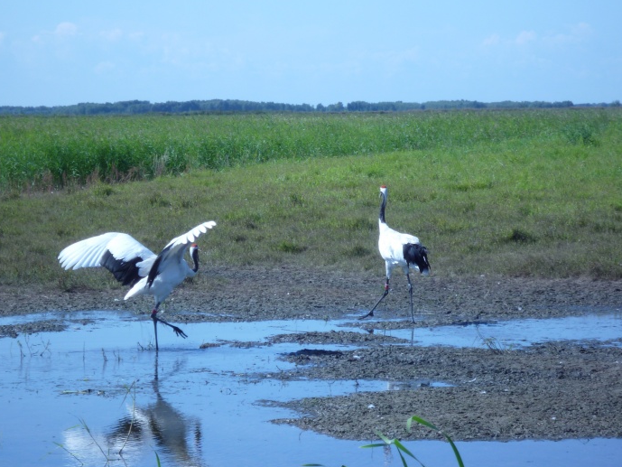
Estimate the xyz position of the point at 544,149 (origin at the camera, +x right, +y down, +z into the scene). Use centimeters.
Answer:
(630, -226, 4452)

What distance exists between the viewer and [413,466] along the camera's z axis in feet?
34.3

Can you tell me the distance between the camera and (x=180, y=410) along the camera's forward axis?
12628 millimetres

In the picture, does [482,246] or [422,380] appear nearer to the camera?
[422,380]

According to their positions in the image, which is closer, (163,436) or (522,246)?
(163,436)

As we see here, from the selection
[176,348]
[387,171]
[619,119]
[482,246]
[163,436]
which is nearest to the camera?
[163,436]

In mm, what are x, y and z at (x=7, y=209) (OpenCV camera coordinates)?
(-5716, -459, 31129)

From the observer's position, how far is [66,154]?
40158 millimetres

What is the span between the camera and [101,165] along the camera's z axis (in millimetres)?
41720

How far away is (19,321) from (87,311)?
1.30 metres

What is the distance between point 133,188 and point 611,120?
34.9 m

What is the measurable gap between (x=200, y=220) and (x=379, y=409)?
17685 mm

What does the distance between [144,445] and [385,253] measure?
919cm

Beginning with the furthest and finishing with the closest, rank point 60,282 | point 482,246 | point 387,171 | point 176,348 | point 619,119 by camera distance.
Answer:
1. point 619,119
2. point 387,171
3. point 482,246
4. point 60,282
5. point 176,348

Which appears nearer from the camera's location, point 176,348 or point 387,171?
point 176,348

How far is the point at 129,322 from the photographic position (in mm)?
18847

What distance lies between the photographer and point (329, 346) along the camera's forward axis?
15.9 meters

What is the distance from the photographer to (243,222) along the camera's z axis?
28.8 meters

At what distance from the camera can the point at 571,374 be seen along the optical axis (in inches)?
536

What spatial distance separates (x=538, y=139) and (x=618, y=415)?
40.7 m

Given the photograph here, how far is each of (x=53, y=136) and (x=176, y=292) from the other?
23.8 meters

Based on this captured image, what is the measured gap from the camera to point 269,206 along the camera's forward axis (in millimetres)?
30984

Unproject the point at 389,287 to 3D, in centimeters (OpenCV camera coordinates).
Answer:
(98, 67, 2058)
